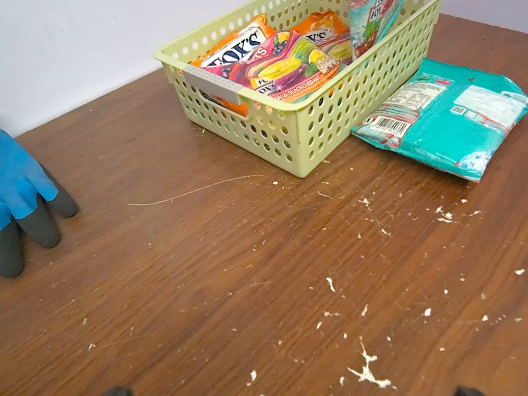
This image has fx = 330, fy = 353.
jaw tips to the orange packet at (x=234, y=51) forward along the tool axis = 38 centimetres.
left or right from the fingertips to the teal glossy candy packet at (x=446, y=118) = Right.
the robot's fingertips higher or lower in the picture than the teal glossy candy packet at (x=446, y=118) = Lower.
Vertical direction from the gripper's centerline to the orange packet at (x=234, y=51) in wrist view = Up.
